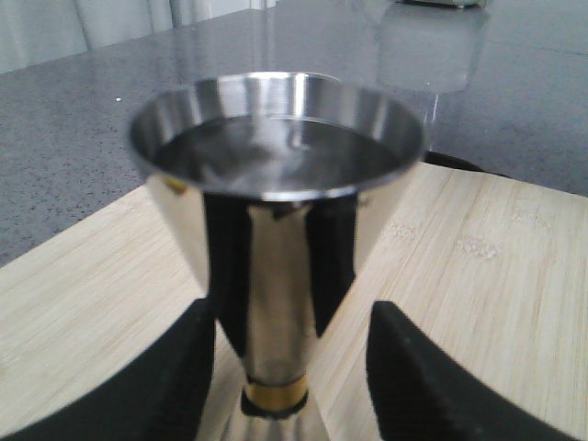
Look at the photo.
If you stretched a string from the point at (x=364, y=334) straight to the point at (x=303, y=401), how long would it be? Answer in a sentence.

The real-world distance between the point at (x=364, y=334) and the point at (x=303, y=401) is approximately 0.080 m.

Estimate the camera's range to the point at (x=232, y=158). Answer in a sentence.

Along the camera's viewing axis, the point at (x=232, y=158) is 0.100 m out.

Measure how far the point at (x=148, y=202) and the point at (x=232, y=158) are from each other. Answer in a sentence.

The estimated distance from the point at (x=232, y=158) to the point at (x=148, y=202) is 0.177 m.

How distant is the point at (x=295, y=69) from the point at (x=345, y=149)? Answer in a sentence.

The estimated distance from the point at (x=295, y=69) to the point at (x=345, y=149) is 0.470 m.

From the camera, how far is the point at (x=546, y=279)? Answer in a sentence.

The z-distance from the camera to the point at (x=546, y=279) is 0.214 m.

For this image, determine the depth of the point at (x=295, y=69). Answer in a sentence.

The camera depth at the point at (x=295, y=69) is 0.547 m.

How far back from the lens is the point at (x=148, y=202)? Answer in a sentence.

The point at (x=148, y=202) has a depth from the camera of 0.262 m.

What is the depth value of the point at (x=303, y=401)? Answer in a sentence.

Relative to the camera, the point at (x=303, y=401) sits at a depth of 0.109 m.

